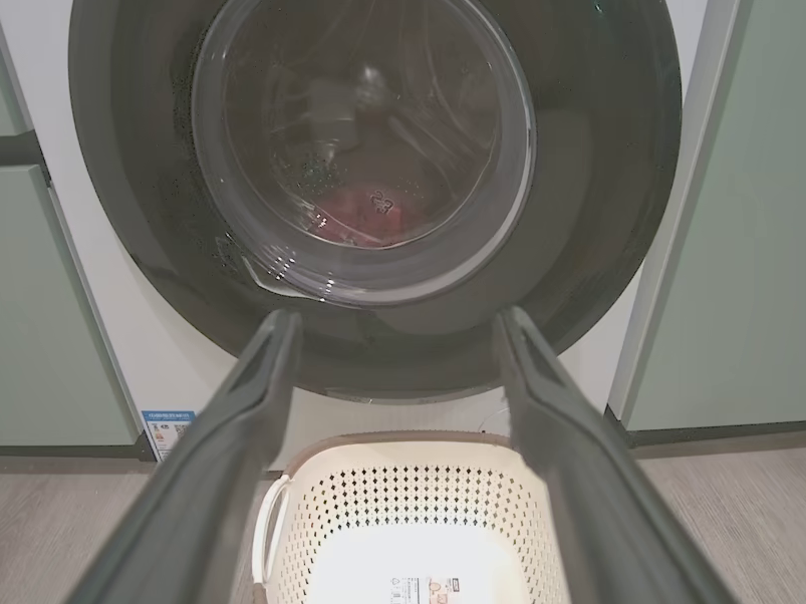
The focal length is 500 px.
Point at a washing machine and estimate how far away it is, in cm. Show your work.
Pixel: (353, 99)
Edges: (51, 185), (674, 185)
Span in the image = 674 - 51 = 623 px
True span ≈ 53.9 cm
Distance = focal length * true span / span in the image = 500 * 53.9 / 623 = 43.3 cm
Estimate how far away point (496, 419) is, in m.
0.63
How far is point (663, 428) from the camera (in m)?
0.66
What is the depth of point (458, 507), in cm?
60.7
